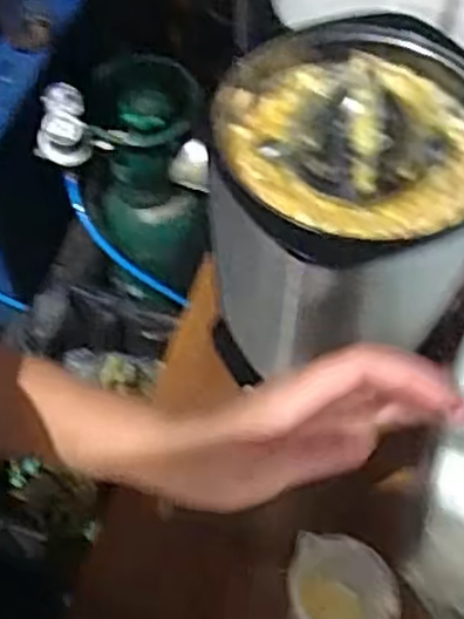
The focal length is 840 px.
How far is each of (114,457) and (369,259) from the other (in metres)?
0.159

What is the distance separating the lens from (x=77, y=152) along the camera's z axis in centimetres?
95.0

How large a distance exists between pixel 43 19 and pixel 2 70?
114mm

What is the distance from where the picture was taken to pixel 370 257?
16.23 inches

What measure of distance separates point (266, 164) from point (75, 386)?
0.527ft

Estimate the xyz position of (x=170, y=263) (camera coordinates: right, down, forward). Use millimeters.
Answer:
(-82, -62, 1094)

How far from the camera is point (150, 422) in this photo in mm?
423

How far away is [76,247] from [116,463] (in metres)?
0.766

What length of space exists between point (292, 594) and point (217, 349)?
0.206 m

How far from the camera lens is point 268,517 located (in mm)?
564

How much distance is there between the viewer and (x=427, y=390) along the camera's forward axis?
15.07 inches

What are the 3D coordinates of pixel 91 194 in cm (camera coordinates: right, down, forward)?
(-19.3, -15.9, 112.8)

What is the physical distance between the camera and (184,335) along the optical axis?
630 millimetres

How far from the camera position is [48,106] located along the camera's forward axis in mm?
950

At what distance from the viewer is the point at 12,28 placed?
105.5 centimetres

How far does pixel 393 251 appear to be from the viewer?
16.35 inches

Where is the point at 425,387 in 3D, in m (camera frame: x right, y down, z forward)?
(0.084, 0.033, 0.382)

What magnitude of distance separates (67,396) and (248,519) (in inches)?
7.28
